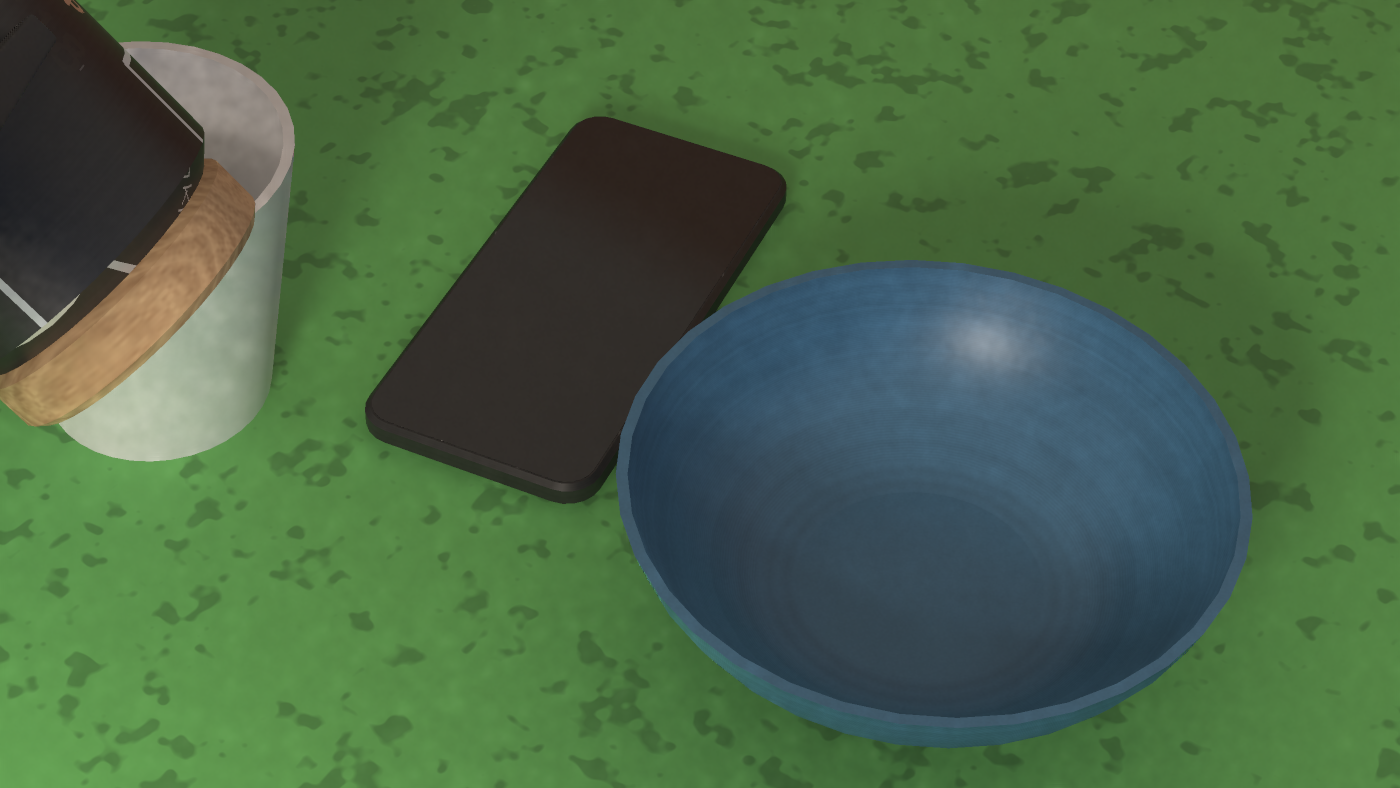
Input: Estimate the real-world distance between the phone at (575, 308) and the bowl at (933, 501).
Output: ~122mm
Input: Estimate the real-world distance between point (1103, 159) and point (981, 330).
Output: ~124mm
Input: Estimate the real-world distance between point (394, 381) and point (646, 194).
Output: ~107mm
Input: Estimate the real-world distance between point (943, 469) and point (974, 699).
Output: ~81mm
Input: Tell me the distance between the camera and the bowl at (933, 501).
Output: ~770mm
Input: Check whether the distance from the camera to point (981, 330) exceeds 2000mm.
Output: no
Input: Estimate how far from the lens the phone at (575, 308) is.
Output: ~814mm
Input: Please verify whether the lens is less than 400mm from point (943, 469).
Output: no
